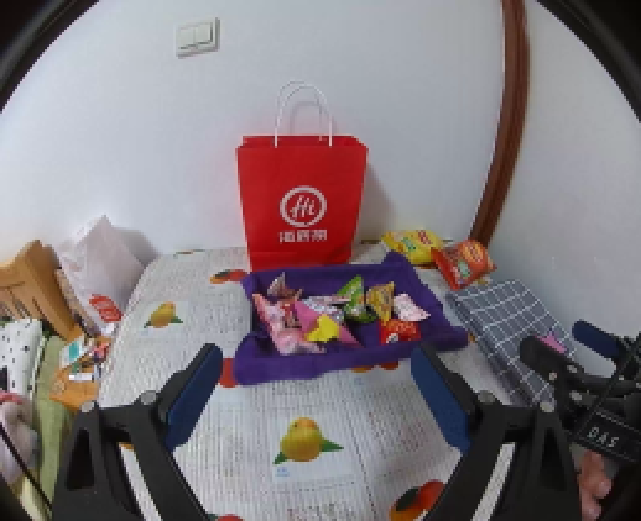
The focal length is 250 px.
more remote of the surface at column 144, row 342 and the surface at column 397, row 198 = The surface at column 397, row 198.
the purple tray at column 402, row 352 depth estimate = 35.4 cm.
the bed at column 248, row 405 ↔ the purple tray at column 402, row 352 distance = 24.0 cm.
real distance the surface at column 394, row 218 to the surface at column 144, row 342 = 65.5 cm.
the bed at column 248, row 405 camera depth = 29.5 cm.
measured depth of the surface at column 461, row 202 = 63.0 cm.
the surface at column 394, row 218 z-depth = 63.4 cm.
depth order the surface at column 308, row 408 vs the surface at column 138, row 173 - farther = The surface at column 138, row 173.
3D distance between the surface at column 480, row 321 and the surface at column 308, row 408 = 34.1 cm.
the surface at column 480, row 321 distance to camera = 38.3 cm.
